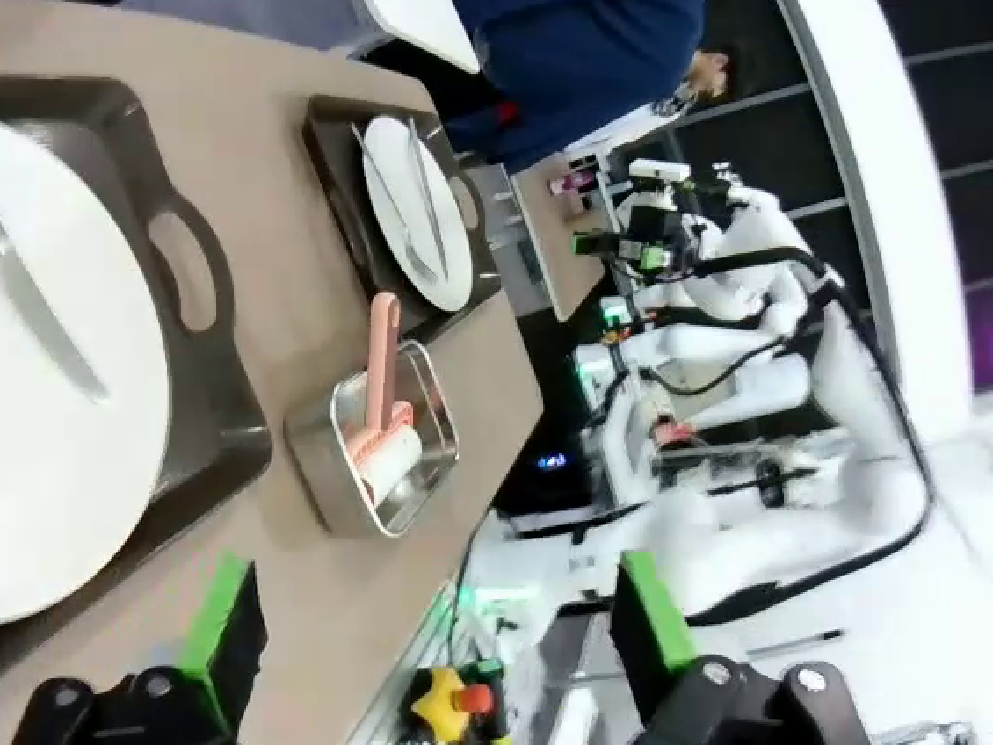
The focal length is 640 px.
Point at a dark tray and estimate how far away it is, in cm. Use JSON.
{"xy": [331, 141], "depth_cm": 63.5}
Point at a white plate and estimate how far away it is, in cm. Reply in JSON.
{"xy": [57, 470], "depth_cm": 28.7}
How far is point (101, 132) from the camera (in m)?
0.368
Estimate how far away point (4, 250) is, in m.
0.278
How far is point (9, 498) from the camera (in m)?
0.258
